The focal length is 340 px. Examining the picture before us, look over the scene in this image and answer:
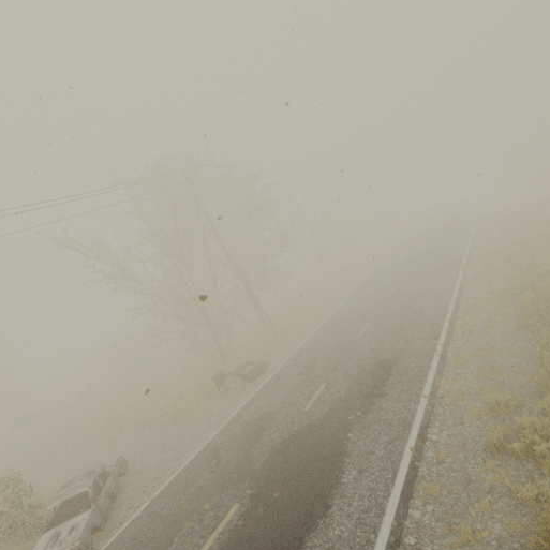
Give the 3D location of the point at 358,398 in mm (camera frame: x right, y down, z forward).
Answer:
(2512, 3684, 10628)

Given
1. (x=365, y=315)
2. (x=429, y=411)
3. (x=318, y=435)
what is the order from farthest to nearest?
(x=365, y=315) > (x=318, y=435) > (x=429, y=411)

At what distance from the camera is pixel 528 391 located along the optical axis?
826cm

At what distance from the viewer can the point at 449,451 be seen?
7.56 metres

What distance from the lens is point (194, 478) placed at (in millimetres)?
10416

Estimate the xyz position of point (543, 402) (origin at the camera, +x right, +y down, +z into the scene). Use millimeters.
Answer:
(5532, 2612, 7335)

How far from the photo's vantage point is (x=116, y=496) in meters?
11.7

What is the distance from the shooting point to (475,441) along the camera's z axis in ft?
24.9

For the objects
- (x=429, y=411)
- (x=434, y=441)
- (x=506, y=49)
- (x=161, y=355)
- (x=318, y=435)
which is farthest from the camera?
(x=506, y=49)

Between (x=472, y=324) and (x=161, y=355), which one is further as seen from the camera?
(x=161, y=355)

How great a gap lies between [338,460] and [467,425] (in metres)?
3.08

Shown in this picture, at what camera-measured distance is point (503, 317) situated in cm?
1200

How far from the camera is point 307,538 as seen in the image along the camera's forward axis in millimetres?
6819

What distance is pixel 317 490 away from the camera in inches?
308

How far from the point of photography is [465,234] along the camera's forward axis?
84.9 ft

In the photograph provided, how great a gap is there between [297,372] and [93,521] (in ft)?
26.4

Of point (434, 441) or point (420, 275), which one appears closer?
point (434, 441)

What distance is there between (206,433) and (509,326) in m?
11.3

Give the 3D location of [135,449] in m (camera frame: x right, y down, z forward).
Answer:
(-6.09, 7.56, 15.38)

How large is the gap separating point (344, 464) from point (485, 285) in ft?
36.7

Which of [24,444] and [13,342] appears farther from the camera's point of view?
[13,342]

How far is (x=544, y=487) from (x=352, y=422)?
4627mm
